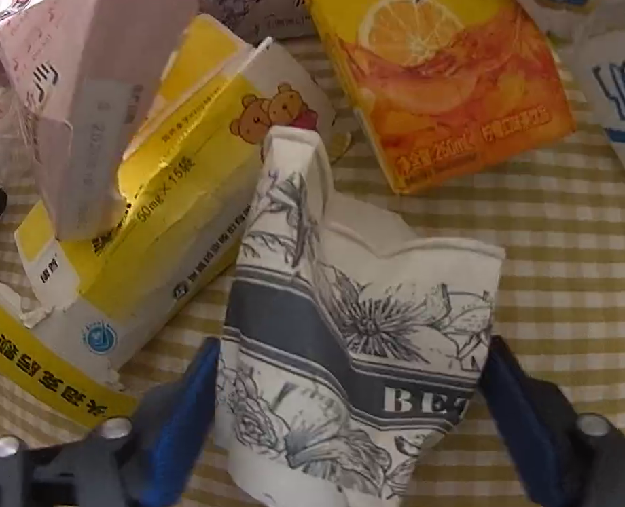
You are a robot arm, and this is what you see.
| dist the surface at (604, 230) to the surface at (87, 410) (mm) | 186 |
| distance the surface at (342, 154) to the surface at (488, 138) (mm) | 58 |
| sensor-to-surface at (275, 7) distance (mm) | 146 |
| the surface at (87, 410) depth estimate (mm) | 122 |
